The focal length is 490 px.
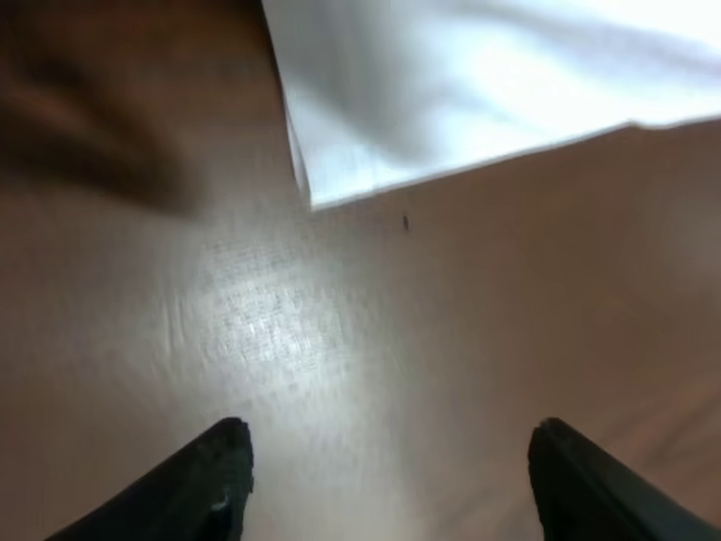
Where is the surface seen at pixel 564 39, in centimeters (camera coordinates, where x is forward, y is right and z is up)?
(13.3, 5.7, 6.5)

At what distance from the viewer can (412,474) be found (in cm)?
19.9

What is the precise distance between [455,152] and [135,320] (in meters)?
0.10

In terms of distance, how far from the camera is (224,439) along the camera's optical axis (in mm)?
84

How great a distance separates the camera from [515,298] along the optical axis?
175mm

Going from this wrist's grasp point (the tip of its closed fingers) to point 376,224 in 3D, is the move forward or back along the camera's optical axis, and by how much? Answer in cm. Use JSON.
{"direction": "forward", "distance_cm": 4.9}

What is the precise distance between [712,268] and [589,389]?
0.08 m

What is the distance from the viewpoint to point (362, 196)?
0.14 metres

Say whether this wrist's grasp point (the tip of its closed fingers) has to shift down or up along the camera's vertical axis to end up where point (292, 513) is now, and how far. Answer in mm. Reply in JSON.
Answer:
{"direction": "down", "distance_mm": 58}

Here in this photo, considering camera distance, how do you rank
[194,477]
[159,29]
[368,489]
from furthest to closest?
[368,489] > [159,29] > [194,477]

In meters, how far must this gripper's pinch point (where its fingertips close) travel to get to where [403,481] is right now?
0.12

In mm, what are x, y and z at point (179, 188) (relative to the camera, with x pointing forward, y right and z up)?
(123, -44, 20)

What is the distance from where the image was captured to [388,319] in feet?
0.53

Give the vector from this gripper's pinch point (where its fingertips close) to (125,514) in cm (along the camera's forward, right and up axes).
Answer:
(-3.4, -3.4, 0.4)

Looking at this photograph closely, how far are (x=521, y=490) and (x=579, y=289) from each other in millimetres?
111

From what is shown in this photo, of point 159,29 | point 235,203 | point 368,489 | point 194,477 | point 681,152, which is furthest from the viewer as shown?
point 368,489

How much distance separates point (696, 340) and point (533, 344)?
10.2cm

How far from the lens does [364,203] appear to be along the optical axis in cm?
14.0

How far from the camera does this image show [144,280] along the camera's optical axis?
130 millimetres

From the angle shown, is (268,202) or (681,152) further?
(681,152)

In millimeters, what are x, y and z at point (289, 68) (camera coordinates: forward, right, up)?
(118, -17, 48)

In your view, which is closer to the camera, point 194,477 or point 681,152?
point 194,477

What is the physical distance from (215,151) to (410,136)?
5.1cm

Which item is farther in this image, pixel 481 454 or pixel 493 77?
pixel 481 454

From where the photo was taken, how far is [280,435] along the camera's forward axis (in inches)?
6.58

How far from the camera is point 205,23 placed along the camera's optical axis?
110 mm
